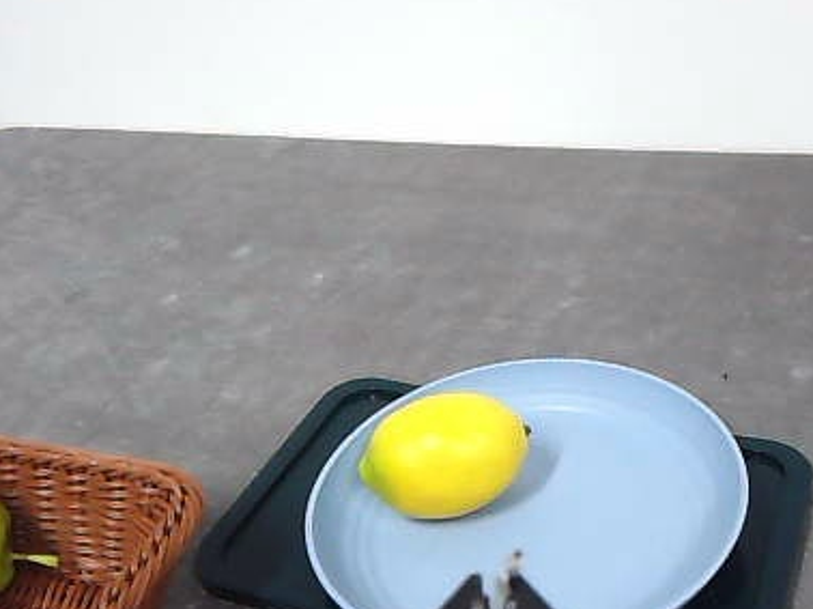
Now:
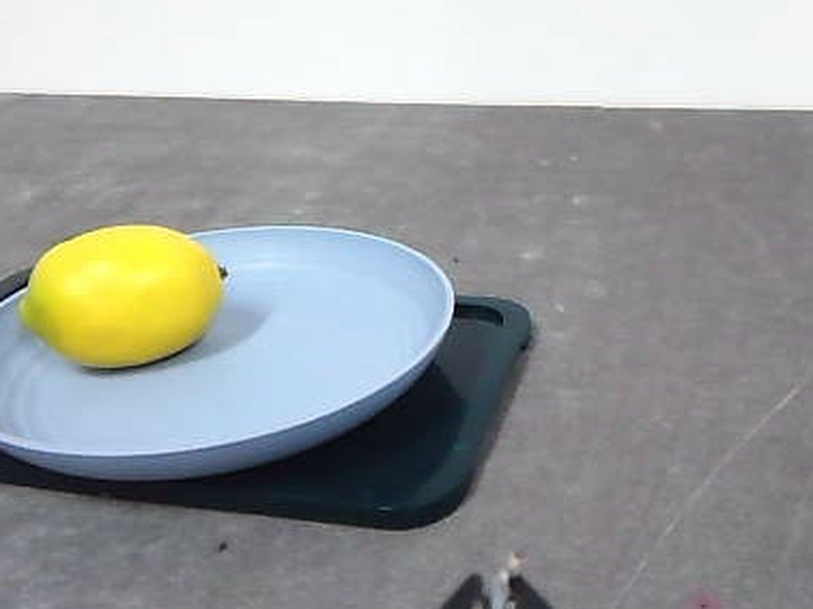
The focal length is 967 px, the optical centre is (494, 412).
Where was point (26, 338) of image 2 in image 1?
[360, 485]
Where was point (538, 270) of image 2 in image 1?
[812, 394]
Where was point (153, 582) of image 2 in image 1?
out of view
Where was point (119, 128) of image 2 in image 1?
[385, 187]
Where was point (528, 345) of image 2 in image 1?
[810, 500]
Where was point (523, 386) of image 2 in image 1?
[810, 553]
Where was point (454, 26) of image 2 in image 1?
[709, 77]
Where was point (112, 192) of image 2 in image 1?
[392, 275]
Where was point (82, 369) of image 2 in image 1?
[408, 518]
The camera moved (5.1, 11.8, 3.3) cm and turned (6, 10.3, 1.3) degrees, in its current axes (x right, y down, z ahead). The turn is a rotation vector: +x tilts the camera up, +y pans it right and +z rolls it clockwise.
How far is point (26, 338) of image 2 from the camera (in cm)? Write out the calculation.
In image 1: (360, 485)
Lens distortion: small
Corrected for the turn = (360, 485) rotated by (-6, -10.3, -1.3) degrees = (176, 599)
Parallax in y = 599 - 338 = 261 px
Pixels from centre = 599 - 412 = 187 px
Depth = (focal length · move down - pixels from centre · move ahead) / parallax = (967 · 11.8 - 187 · 3.3) / 261 = (11410.6 - 617.1) / 261 = 10793.5 / 261 = 41.4 cm
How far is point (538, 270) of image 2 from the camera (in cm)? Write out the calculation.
In image 1: (812, 394)
Lens distortion: small
Corrected for the turn = (812, 394) rotated by (-6, -10.3, -1.3) degrees = (629, 489)
Parallax in y = 489 - 270 = 219 px
Pixels from centre = 489 - 412 = 77 px
Depth = (focal length · move down - pixels from centre · move ahead) / parallax = (967 · 11.8 - 77 · 3.3) / 219 = (11410.6 - 254.1) / 219 = 11156.5 / 219 = 50.9 cm
